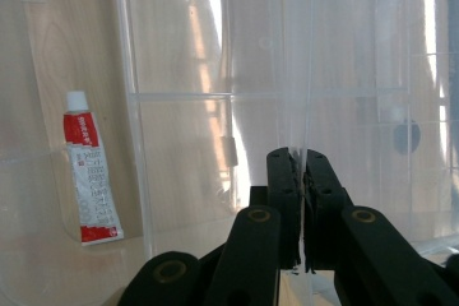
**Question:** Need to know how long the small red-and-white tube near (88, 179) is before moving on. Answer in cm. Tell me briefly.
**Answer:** End to end, the small red-and-white tube near (88, 179) spans about 13.2 cm.

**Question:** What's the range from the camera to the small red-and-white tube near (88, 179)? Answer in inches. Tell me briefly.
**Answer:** The range from the camera to the small red-and-white tube near (88, 179) is 9.0 in.

